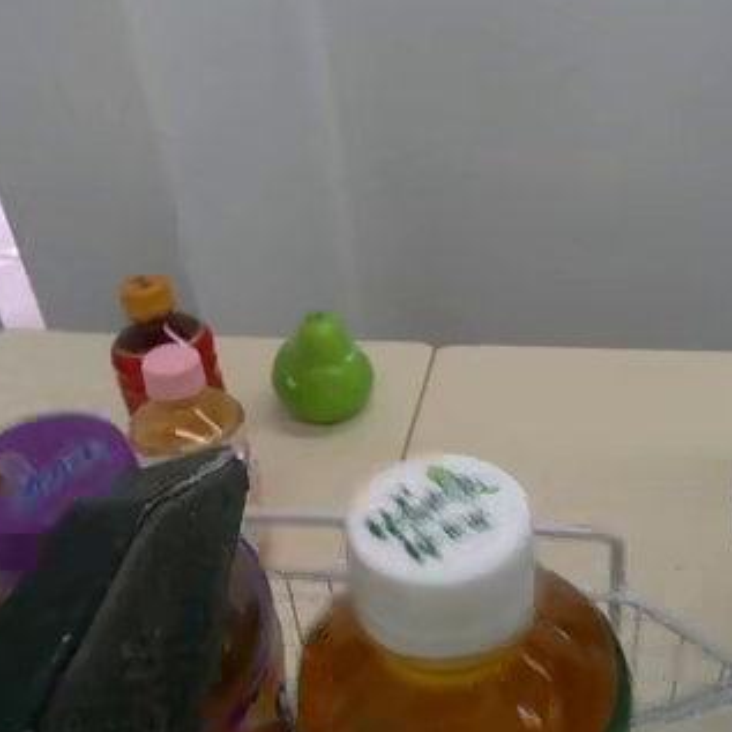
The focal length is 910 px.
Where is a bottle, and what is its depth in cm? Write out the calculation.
Position in the image: (462, 719)
Opposite edges: (299, 697), (629, 697)
Size in pixels = 629 - 299 = 330 px
Real size ≈ 5.6 cm
Distance from the camera = focal length × real size / size in pixels = 910 × 5.6 / 330 = 15.4 cm
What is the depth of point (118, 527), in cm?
7.5
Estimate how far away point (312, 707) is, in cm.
15.2
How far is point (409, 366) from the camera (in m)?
0.682
